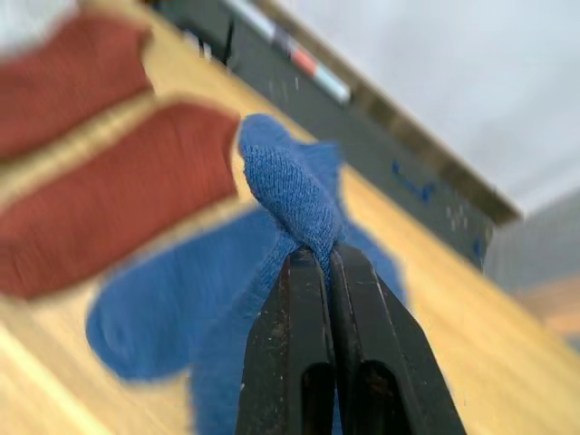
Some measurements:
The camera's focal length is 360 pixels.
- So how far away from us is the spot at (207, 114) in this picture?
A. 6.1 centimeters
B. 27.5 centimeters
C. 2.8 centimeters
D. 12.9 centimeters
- B
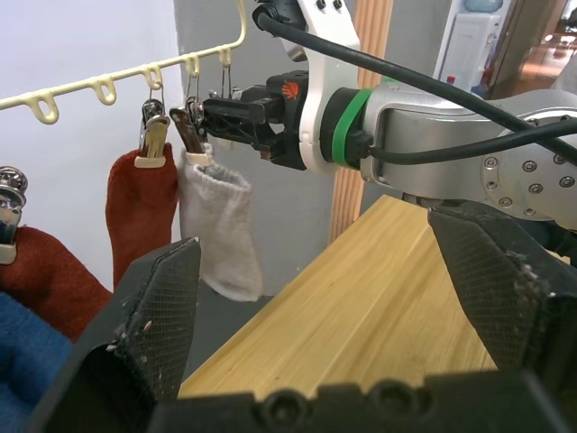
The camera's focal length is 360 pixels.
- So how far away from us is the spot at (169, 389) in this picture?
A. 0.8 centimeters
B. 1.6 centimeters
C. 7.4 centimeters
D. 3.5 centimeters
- C
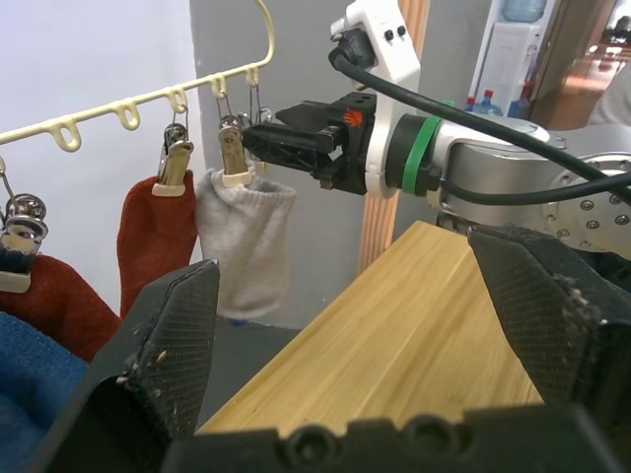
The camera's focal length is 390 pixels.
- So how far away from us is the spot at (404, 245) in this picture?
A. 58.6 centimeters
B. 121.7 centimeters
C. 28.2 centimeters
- A
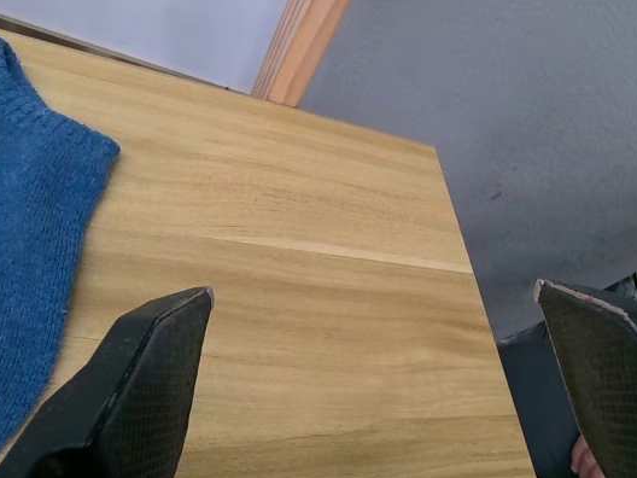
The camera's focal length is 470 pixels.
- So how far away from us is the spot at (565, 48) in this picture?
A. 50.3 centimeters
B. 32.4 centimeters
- A
